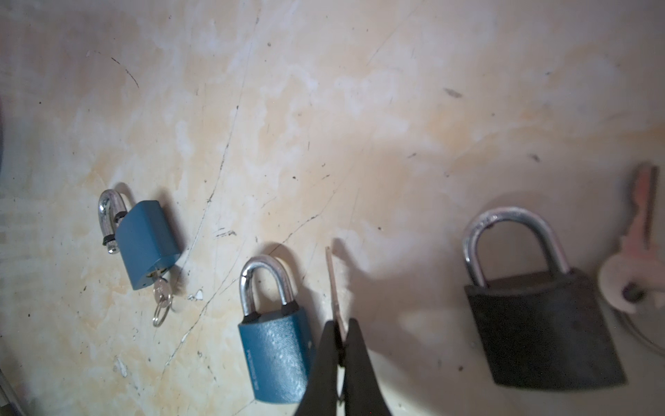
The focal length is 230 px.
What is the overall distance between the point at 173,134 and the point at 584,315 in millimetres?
211

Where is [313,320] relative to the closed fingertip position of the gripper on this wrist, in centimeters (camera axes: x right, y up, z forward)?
(-1.0, -0.2, 1.8)

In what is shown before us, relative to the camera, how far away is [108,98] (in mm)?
187

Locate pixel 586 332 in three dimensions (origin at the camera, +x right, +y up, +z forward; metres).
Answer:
(0.068, -0.033, 0.064)

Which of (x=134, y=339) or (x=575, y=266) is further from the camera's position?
(x=134, y=339)

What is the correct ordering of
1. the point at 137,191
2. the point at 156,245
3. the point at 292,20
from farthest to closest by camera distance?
the point at 137,191 > the point at 156,245 > the point at 292,20

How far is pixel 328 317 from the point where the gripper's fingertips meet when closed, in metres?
0.01

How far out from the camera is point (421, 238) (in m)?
0.09

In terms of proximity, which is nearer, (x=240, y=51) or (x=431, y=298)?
(x=431, y=298)

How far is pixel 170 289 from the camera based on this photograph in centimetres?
14.5

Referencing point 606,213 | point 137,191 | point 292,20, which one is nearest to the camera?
point 606,213

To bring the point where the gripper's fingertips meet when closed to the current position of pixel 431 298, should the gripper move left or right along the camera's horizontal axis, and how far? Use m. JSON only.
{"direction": "right", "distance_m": 0.037}

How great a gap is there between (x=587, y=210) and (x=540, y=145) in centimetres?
2.3

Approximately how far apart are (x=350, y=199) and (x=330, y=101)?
4.3cm

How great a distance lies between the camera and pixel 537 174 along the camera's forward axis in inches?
2.99

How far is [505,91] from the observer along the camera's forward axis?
0.259 ft

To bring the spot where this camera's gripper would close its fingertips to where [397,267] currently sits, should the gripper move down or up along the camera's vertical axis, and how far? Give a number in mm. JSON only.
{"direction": "up", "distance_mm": 26}

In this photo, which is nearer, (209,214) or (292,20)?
(292,20)

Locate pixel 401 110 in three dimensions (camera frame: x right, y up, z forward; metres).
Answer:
(0.026, 0.035, 0.093)

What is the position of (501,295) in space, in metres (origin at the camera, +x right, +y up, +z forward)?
(0.050, -0.026, 0.071)

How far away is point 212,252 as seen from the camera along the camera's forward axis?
14.1 centimetres

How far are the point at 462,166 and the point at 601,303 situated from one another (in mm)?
55

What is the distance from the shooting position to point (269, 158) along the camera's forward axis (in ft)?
0.40

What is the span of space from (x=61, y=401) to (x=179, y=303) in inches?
9.02

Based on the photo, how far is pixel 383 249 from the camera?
3.83 inches

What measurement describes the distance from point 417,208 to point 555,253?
4.2 cm

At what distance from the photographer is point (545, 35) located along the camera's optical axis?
0.07 m
